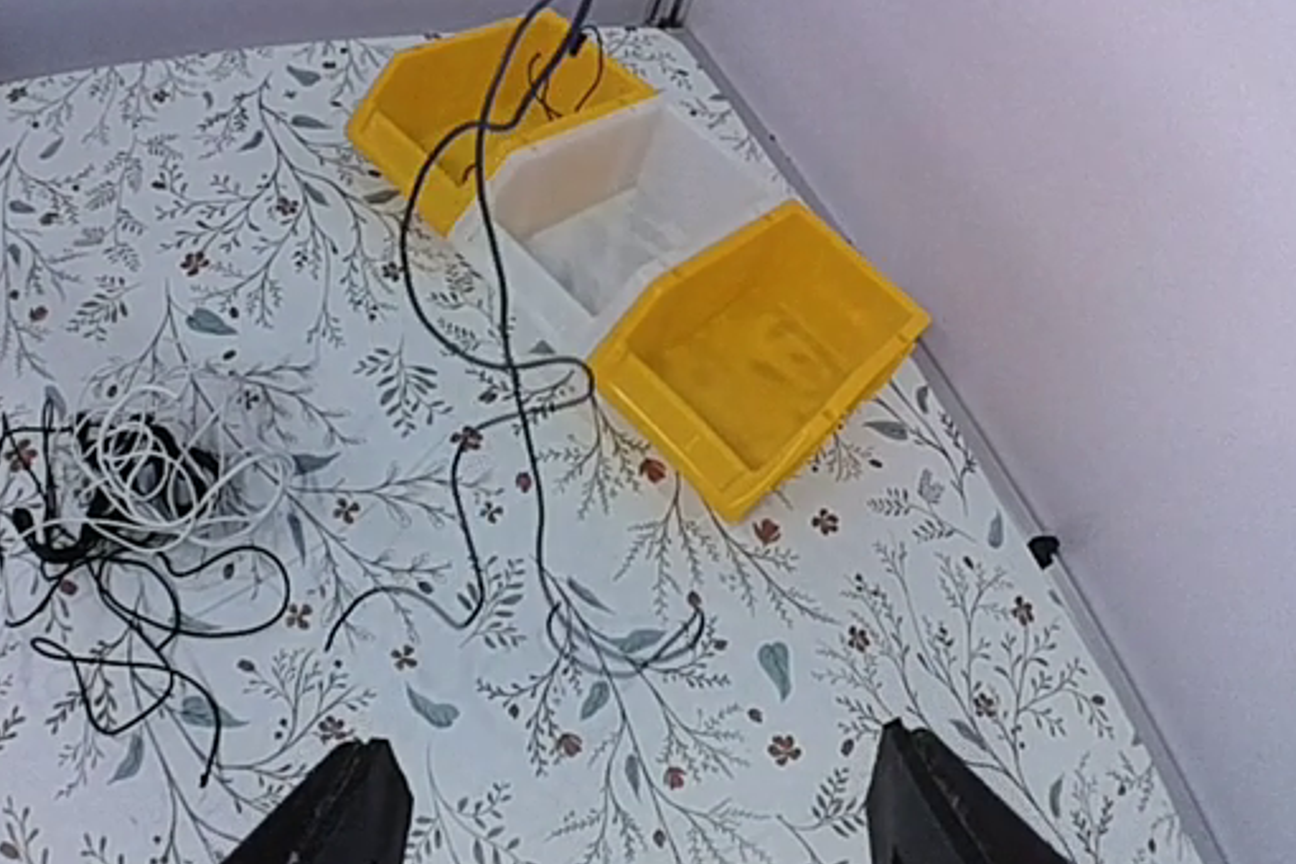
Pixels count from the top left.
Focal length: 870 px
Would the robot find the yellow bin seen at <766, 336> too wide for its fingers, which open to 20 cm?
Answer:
No.
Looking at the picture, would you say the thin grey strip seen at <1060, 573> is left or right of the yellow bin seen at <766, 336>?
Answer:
Right.
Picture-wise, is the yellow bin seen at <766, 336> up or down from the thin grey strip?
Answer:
Up.
